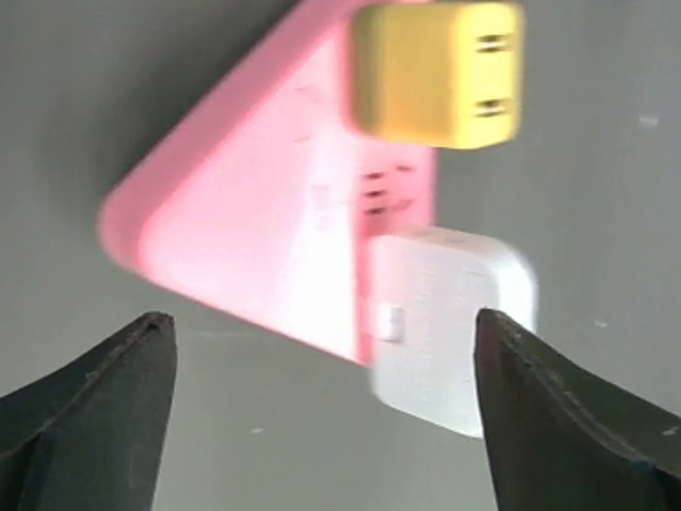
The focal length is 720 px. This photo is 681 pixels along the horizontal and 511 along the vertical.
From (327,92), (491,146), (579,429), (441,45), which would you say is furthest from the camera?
(491,146)

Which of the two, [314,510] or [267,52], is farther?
[314,510]

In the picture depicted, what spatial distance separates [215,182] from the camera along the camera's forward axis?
0.676ft

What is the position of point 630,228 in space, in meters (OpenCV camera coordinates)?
(0.149, -0.014, 0.372)

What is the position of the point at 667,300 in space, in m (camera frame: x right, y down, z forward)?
(0.182, 0.025, 0.406)

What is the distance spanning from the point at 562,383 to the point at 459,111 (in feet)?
0.370

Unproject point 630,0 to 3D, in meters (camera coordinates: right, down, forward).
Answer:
(0.132, -0.116, 0.327)

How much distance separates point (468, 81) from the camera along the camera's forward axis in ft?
0.648

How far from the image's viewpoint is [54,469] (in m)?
0.086

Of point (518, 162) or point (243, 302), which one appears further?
point (518, 162)

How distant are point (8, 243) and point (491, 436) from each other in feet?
0.548

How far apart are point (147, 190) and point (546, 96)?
19.2 cm

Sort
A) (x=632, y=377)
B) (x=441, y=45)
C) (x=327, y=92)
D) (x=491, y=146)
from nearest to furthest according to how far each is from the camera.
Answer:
(x=441, y=45)
(x=327, y=92)
(x=491, y=146)
(x=632, y=377)

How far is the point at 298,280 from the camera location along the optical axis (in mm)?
235

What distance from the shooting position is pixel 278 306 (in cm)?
23.4

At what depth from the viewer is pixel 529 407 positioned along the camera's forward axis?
0.107 m

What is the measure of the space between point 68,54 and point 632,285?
30.3 centimetres

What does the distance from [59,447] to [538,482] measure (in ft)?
0.213

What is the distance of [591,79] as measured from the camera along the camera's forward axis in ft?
1.078

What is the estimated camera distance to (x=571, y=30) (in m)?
0.314

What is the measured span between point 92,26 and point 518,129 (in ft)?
0.604

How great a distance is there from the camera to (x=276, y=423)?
11.76 inches

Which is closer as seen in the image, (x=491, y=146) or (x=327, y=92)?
(x=327, y=92)
